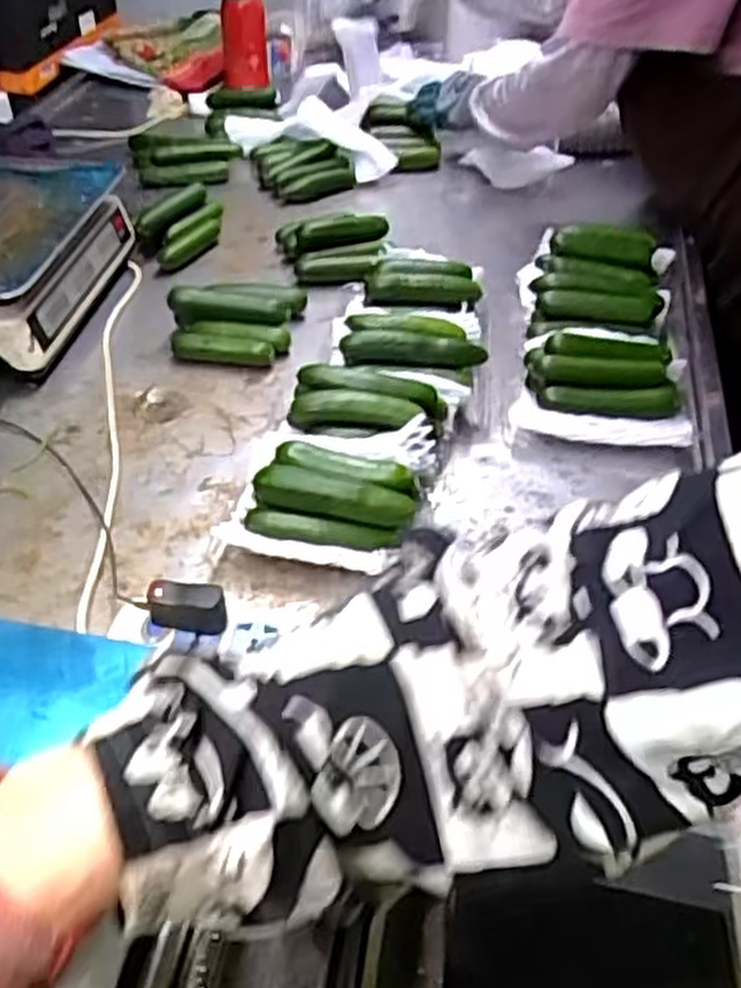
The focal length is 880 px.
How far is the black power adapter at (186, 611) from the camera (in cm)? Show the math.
Opposite edges: (144, 606), (227, 614)
Real size ~ 6.1 cm
Apparent size = sqrt((227 - 144)**2 + (614 - 606)**2) = 83 px
Distance from the camera = focal length * real size / apparent size = 880 * 6.1 / 83 = 64.7 cm
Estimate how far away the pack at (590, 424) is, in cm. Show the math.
Opposite edges: (508, 408), (692, 425)
Real size ~ 17.9 cm
Apparent size = sqrt((692 - 508)**2 + (425 - 408)**2) = 185 px
Distance from the camera = focal length * real size / apparent size = 880 * 17.9 / 185 = 85.1 cm
